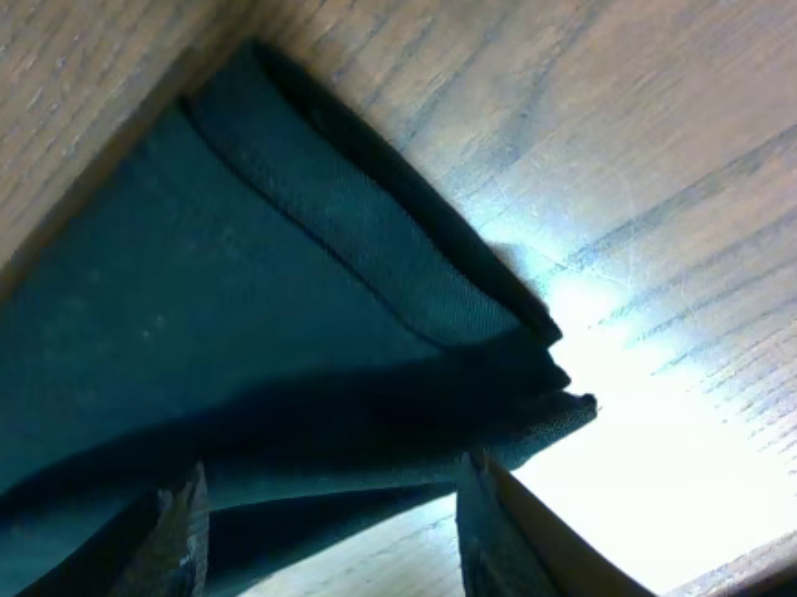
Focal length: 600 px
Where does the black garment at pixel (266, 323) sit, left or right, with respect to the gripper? Left.
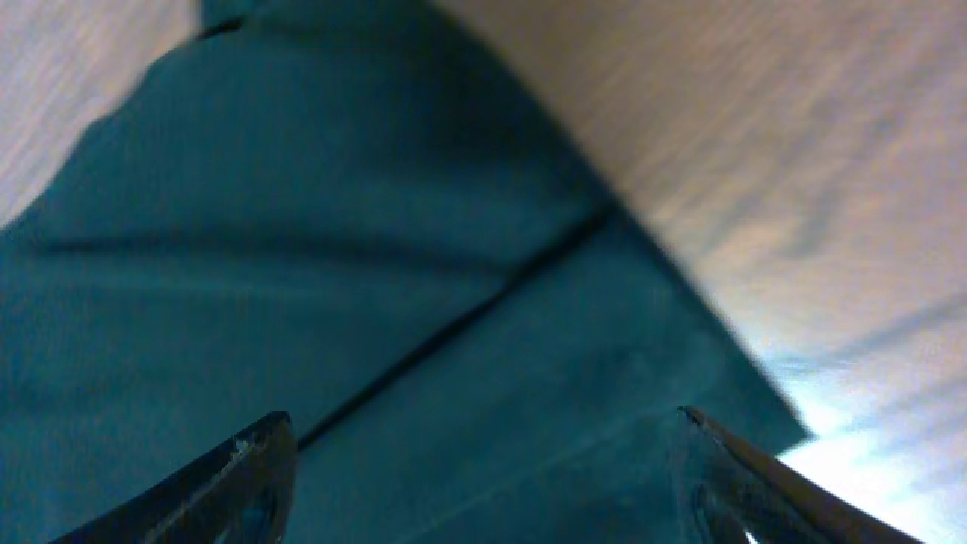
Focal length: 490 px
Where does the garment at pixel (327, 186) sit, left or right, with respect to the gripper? Left.
